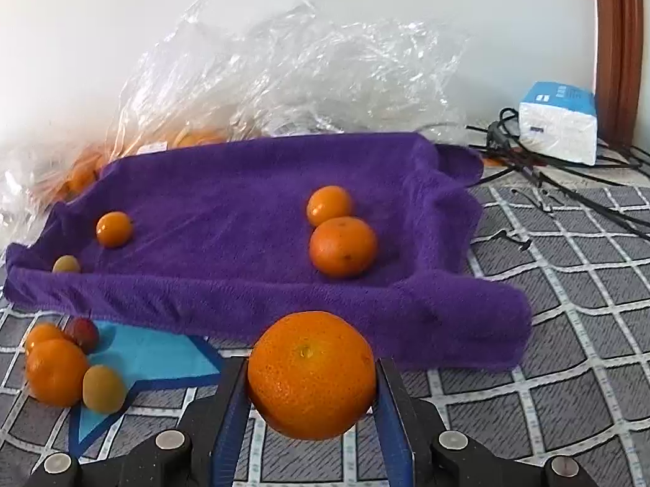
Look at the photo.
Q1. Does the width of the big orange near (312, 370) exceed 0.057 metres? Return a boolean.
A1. false

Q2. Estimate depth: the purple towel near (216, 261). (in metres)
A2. Depth: 0.271 metres.

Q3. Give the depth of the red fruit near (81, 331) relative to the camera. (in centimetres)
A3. Roughly 21.8 centimetres from the viewpoint.

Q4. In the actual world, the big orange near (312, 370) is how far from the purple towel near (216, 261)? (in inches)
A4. 7.4 inches or so.

